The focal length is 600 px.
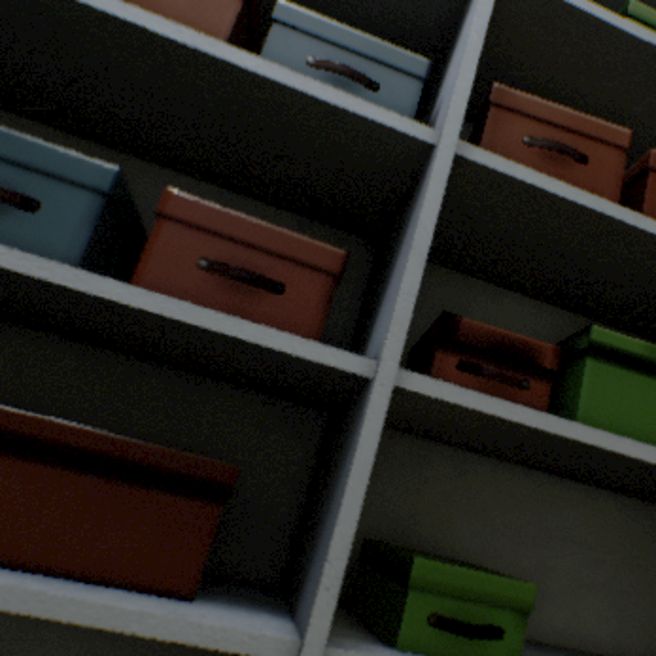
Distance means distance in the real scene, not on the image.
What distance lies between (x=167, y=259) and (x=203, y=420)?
0.34 m

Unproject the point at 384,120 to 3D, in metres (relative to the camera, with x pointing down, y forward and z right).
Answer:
(-0.25, 0.74, 0.08)

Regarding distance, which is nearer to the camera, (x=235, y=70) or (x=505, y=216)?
(x=235, y=70)

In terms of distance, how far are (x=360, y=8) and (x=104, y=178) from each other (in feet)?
1.77

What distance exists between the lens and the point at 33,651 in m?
0.86

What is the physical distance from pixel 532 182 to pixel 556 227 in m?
0.11

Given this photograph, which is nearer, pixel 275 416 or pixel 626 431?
pixel 626 431

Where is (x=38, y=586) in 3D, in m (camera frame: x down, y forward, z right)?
(0.24, 0.59, -0.25)

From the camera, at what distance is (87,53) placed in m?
0.82

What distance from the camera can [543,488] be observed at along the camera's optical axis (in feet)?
3.25

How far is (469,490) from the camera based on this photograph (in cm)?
98

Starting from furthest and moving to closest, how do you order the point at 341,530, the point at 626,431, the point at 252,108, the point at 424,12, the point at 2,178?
the point at 424,12 > the point at 252,108 > the point at 626,431 > the point at 2,178 > the point at 341,530

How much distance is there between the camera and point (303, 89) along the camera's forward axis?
0.74m

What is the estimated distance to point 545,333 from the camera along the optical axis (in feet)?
3.49

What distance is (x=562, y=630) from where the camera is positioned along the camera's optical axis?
0.94 m

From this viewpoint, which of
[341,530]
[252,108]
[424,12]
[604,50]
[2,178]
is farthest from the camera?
[424,12]

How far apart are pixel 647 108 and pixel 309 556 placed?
88 cm

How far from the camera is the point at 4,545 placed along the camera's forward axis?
65cm

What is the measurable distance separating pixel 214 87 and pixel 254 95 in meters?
0.05

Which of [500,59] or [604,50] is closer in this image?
[604,50]

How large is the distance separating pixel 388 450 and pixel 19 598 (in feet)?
1.78

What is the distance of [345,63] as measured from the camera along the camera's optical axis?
0.80 metres

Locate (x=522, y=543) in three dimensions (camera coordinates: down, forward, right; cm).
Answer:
(36, 96, 33)
